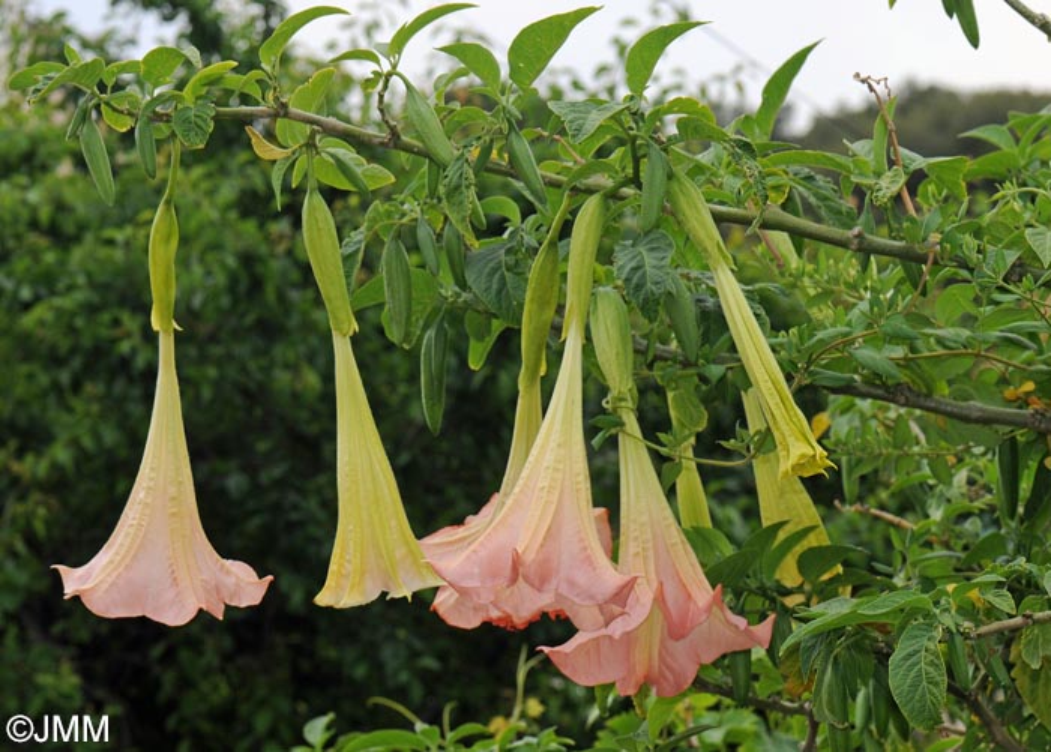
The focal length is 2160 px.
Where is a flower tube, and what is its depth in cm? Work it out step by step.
Location: (162, 497)
Edges: (162, 623), (176, 146)
Size in pixels = sqrt((176 - 162)^2 + (623 - 146)^2) = 477 px
Actual size: about 29.4 cm
Depth = focal length * actual size / size in pixels = 2160 * 29.4 / 477 = 133.1 cm
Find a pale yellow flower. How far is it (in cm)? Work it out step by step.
Location: (368, 506)
Edges: (341, 335), (377, 596)
Size in pixels = sqrt((377 - 341)^2 + (596 - 335)^2) = 263 px
Actual size: about 16.1 cm
Depth = focal length * actual size / size in pixels = 2160 * 16.1 / 263 = 132.2 cm
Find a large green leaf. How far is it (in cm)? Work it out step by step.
Location: (919, 674)
Edges: (916, 622), (922, 728)
Size in pixels = sqrt((922 - 916)^2 + (728 - 622)^2) = 106 px
Actual size: about 6.3 cm
Depth = focal length * actual size / size in pixels = 2160 * 6.3 / 106 = 128.4 cm
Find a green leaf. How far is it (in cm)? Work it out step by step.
Location: (859, 613)
Edges: (782, 643), (927, 596)
Size in pixels = sqrt((927 - 782)^2 + (643 - 596)^2) = 152 px
Actual size: about 9.1 cm
Depth = focal length * actual size / size in pixels = 2160 * 9.1 / 152 = 129.3 cm
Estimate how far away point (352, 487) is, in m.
1.31
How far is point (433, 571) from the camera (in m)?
1.31
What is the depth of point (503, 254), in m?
1.47
